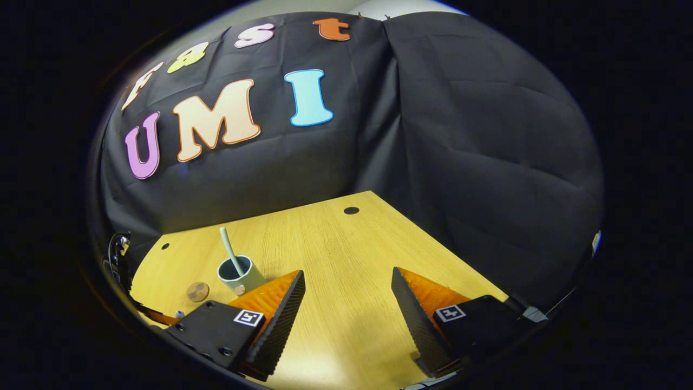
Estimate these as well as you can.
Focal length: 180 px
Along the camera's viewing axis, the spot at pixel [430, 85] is 488 millimeters out.
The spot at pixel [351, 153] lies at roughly 700 millimeters from the camera.
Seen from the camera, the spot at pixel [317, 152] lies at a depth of 648 millimeters.
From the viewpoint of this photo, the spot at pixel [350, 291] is 293 millimeters away.
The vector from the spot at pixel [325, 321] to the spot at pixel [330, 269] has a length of 142 millimeters.
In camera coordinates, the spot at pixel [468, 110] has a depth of 409 millimeters.
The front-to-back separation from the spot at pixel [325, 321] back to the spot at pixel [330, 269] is 129 millimeters.
